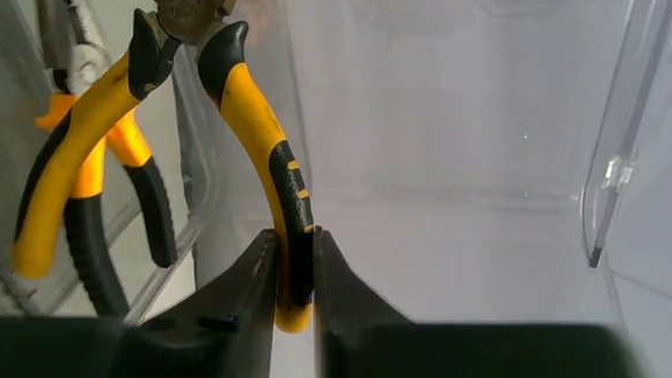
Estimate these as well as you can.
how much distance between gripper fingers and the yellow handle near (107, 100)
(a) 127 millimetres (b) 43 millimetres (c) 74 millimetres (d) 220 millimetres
(c)
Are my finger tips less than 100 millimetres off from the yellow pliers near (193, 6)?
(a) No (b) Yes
(b)
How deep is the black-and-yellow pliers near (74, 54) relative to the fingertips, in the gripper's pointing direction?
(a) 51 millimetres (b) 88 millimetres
(a)
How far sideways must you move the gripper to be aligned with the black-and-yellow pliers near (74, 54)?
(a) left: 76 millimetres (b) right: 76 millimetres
(a)
